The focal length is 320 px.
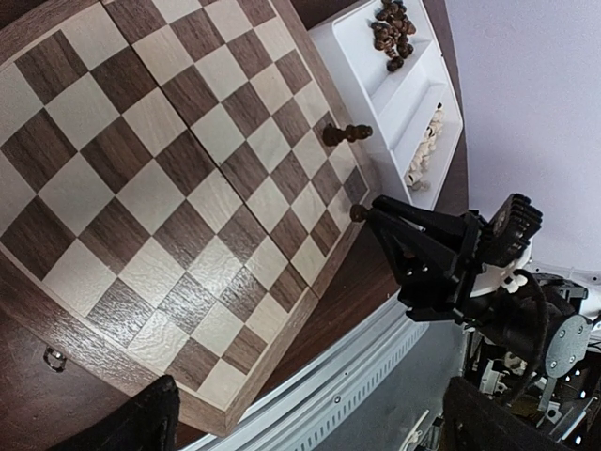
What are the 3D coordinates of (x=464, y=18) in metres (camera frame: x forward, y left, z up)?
(0.601, -0.387, 0.541)

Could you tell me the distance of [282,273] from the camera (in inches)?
9.27

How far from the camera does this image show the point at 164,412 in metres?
0.081

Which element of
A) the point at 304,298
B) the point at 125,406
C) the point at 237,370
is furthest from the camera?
the point at 304,298

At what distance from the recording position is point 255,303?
0.219 meters

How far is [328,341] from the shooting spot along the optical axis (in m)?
0.328

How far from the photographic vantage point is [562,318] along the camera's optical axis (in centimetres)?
18.6

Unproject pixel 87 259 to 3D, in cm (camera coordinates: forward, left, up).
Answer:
(13.4, 11.3, -1.3)

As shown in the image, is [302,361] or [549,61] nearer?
[302,361]

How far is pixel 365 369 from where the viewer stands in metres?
0.389

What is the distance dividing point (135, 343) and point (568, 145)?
831 mm

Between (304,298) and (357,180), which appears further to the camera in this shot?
(357,180)

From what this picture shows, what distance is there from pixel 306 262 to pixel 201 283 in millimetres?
93

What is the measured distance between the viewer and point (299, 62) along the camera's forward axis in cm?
22.8

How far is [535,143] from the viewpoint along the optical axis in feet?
1.932

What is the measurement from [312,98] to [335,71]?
45mm

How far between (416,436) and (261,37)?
0.776 m
